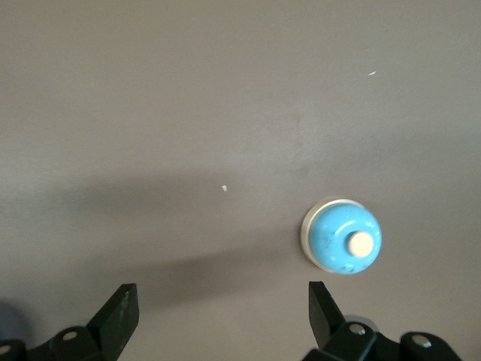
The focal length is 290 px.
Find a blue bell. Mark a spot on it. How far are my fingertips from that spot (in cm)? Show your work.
Where the fingertips would meet: at (223, 287), depth ≈ 16.4 cm
Blue bell: at (343, 237), depth ≈ 22.7 cm
Ahead = object depth − fingertip depth = 22.7 − 16.4 = 6.3 cm
Right of the fingertips ≈ 9.0 cm
Down from the fingertips ≈ -1.6 cm
Distance = √(ahead² + right² + down²) = √(6.3² + 9.0² + (-1.6)²) = 11.1 cm
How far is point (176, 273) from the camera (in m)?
0.25
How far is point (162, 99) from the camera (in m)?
0.24
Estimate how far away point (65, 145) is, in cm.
23.9
